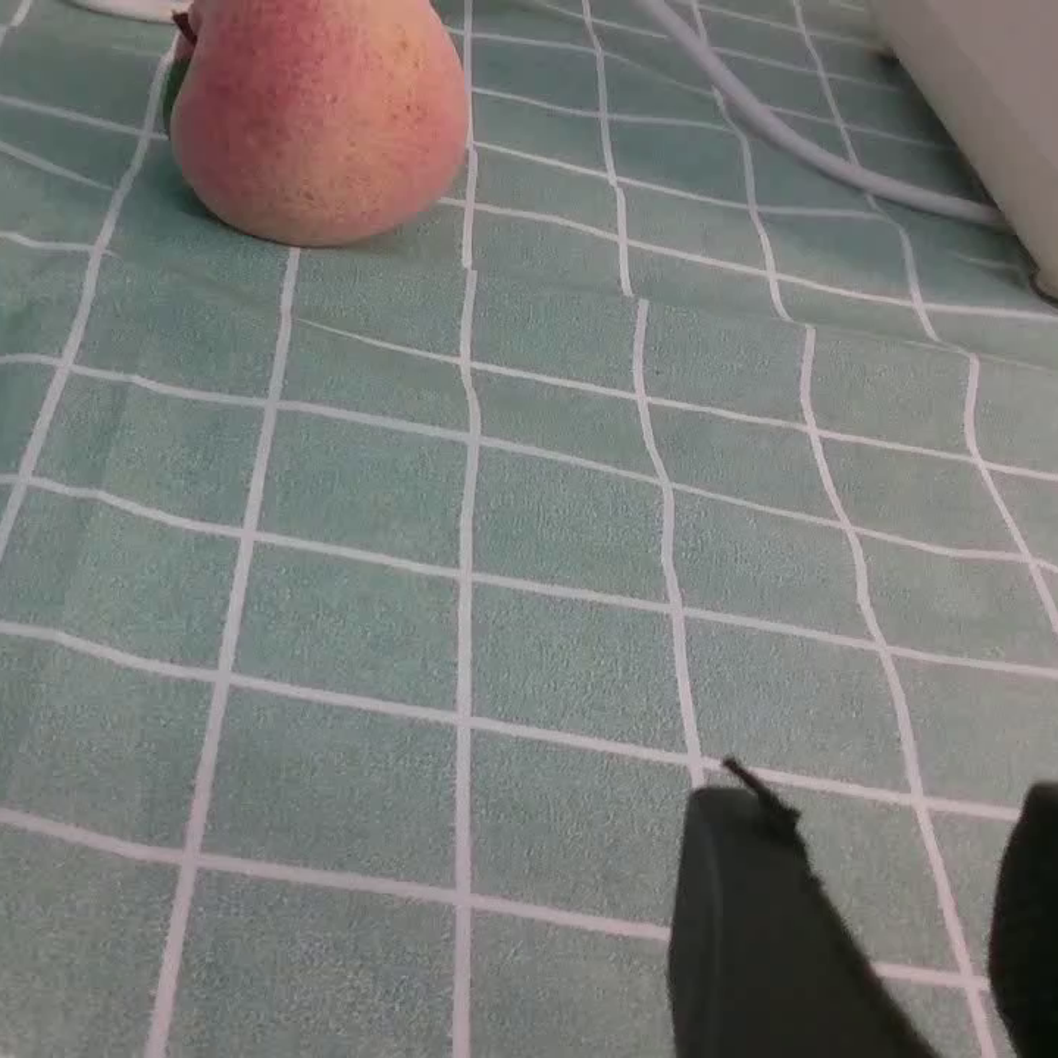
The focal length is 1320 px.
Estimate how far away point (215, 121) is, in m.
0.313
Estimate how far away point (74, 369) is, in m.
0.289
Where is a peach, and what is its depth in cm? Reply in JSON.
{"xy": [321, 105], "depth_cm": 30.7}
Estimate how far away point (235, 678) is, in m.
0.244
